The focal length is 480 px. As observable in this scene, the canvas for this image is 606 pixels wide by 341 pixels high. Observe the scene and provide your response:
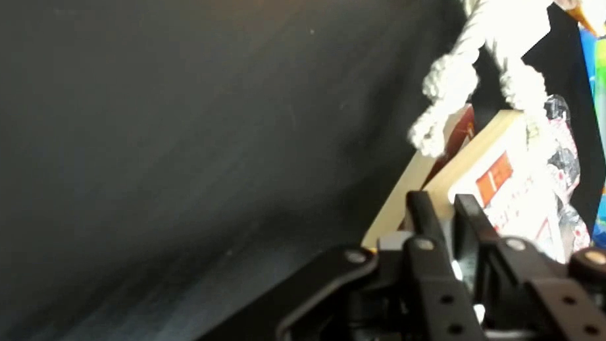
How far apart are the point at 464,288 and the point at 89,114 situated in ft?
0.32

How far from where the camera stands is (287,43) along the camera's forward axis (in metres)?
0.17

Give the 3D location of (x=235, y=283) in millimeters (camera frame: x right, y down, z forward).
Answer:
(-20, 35, 151)

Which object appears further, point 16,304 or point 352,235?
point 352,235

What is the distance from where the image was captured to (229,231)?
0.15 metres

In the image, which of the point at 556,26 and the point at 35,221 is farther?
the point at 556,26

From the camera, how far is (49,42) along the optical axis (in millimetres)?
118

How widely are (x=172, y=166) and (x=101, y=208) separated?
0.02 metres

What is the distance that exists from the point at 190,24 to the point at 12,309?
8.5 cm

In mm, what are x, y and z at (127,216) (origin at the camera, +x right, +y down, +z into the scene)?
(-44, 12, 128)

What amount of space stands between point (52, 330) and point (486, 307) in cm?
10.7

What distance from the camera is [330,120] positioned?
7.41 inches

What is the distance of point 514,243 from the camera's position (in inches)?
4.85

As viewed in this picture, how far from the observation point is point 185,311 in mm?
138

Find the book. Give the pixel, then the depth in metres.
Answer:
(523, 195), 0.212 metres

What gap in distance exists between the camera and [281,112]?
16.9 centimetres

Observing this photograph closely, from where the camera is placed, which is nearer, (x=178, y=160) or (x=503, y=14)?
(x=178, y=160)

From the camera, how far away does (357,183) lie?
19.8cm
